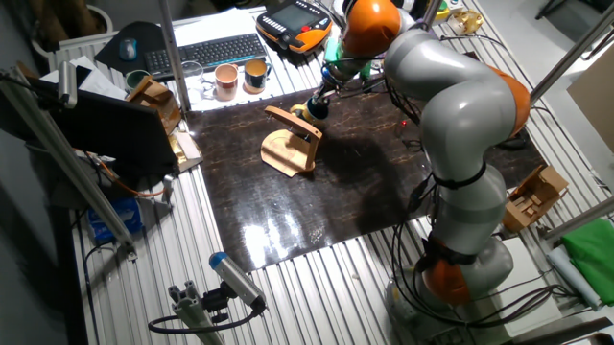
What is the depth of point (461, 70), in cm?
87.2
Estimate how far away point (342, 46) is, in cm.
114.6
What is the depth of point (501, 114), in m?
0.781
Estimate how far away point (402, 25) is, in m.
1.076
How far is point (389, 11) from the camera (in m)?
1.026
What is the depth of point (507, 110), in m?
0.783
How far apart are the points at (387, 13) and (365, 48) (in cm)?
10.1
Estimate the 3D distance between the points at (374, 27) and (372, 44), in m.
0.052
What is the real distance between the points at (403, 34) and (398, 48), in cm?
4.1
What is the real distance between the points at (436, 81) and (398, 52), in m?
0.107
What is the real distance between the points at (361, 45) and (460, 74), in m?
0.299
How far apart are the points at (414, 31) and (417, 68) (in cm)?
10.4
